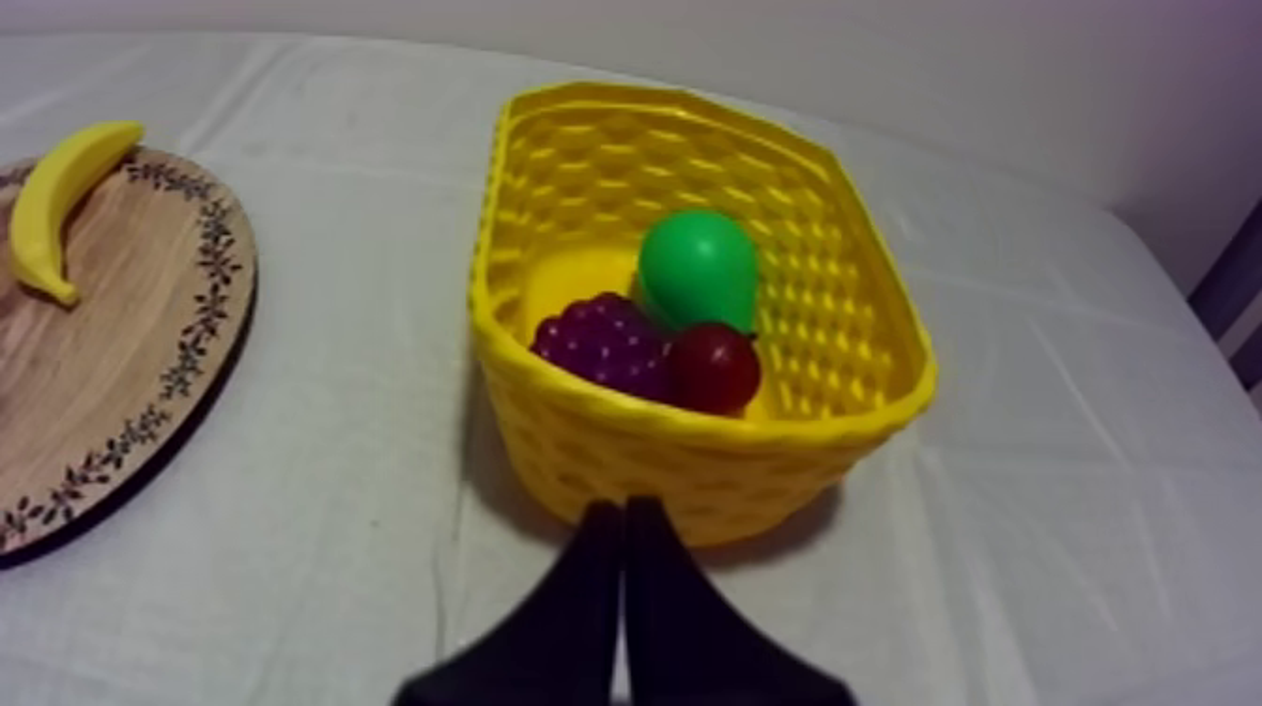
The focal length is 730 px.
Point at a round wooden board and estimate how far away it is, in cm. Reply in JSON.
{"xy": [111, 363], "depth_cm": 28.5}
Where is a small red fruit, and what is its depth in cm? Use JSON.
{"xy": [712, 359], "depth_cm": 34.2}
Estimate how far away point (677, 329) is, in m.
0.378
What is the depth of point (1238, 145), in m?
0.673
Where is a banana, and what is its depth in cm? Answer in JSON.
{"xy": [81, 160], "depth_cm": 33.1}
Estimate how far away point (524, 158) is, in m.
0.353
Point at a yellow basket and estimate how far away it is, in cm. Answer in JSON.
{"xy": [620, 154], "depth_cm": 39.2}
